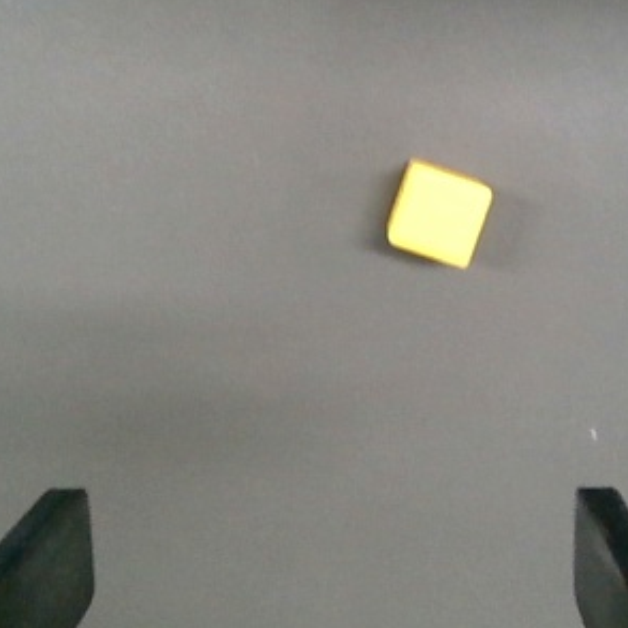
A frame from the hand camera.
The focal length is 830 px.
I'm wondering whether the yellow block is less wide than 10 centimeters. Answer: yep
Range to the yellow block? Answer: 49.3 centimeters
